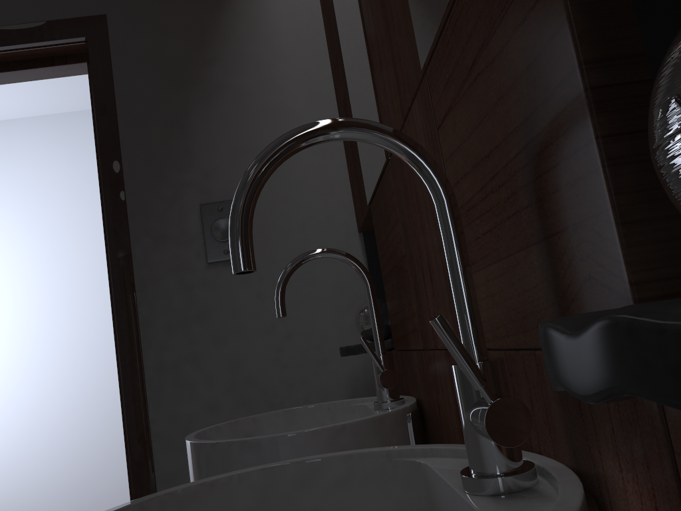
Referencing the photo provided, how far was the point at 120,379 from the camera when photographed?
5.20ft

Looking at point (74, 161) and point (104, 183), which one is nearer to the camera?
point (104, 183)

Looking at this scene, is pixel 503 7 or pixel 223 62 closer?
pixel 503 7

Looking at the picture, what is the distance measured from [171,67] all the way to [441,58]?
1.24m

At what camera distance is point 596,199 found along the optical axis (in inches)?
13.5

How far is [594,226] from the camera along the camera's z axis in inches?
13.7

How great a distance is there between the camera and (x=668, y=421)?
30cm

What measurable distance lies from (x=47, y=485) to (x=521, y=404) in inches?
124

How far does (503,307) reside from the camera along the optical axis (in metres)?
0.53

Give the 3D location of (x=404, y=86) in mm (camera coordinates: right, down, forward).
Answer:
(85, -226, 789)

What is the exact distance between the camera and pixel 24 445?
2.96 m

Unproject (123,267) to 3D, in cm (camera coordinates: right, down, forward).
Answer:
(-57, 3, 155)

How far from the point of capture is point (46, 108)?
317 cm

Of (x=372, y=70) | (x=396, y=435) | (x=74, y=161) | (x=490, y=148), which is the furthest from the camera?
(x=74, y=161)

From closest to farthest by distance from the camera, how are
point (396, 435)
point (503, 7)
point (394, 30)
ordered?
1. point (503, 7)
2. point (394, 30)
3. point (396, 435)

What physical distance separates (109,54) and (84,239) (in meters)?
1.73

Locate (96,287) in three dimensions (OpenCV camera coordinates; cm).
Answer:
(-129, 17, 310)

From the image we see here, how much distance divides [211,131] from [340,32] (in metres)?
0.50

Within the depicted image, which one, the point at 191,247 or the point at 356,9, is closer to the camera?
the point at 356,9

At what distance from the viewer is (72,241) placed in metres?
3.14

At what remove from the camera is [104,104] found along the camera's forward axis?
162 cm

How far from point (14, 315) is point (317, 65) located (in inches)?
90.5

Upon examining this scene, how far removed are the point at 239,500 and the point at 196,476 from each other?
14.3 inches
